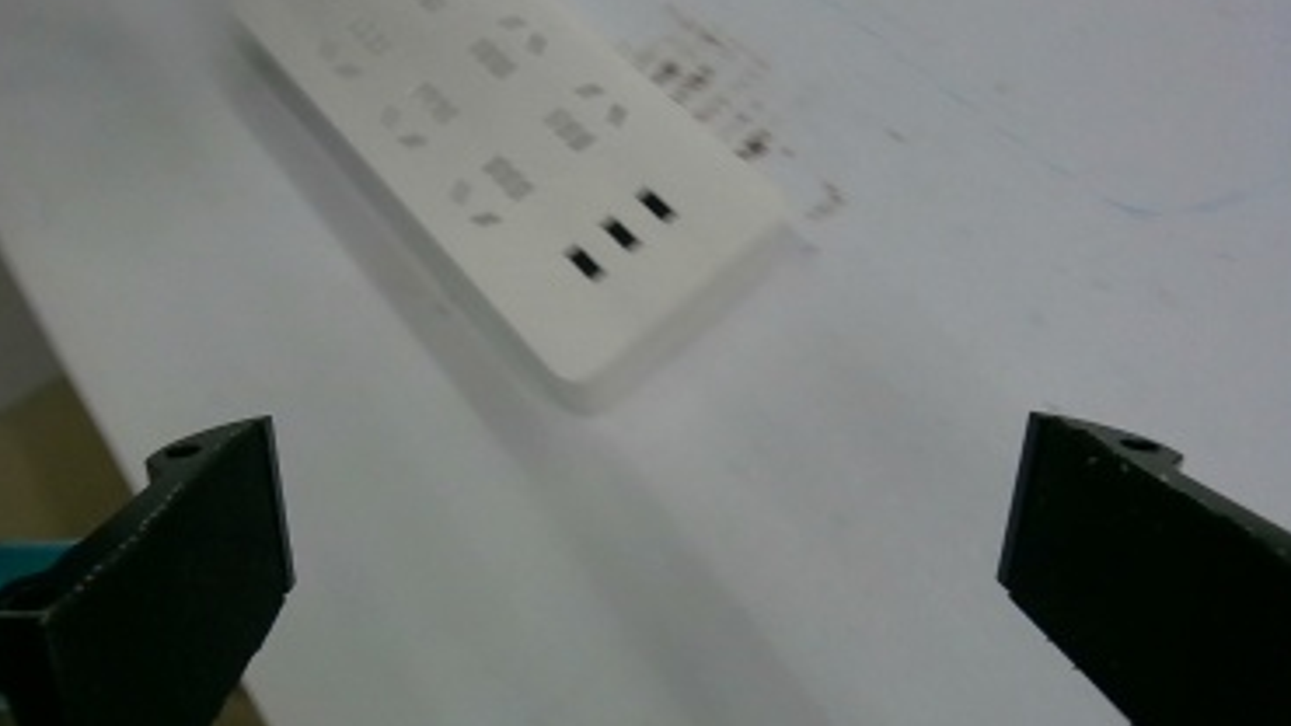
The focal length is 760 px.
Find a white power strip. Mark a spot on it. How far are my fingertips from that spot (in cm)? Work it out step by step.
Where the fingertips would meet: pixel (620, 441), depth ≈ 11.2 cm
White power strip: pixel (594, 214), depth ≈ 23.0 cm
Ahead = object depth − fingertip depth = 23.0 − 11.2 = 11.8 cm
Right of the fingertips ≈ 0.2 cm
Down from the fingertips ≈ -6.2 cm
Straight-line distance = √(ahead² + right² + down²) = √(11.8² + 0.2² + (-6.2)²) = 13.3 cm
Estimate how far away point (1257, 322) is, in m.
0.216
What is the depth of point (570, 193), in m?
0.234
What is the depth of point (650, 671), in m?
0.213
